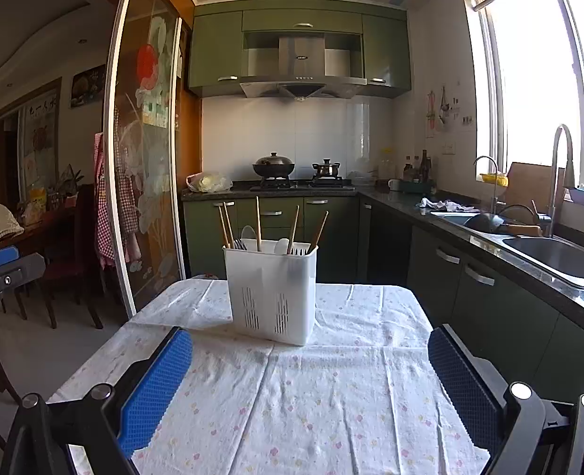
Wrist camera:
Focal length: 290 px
I'm trying to figure out if the surface at <520, 307> or the surface at <301, 264> is closer to the camera. Which?
the surface at <301, 264>
What's the distance from my viewpoint to the surface at <67, 319>? A rough figure will do.
169 cm
How far is the surface at <280, 469> from me, looking through this camera? A rough figure will do.
23 cm
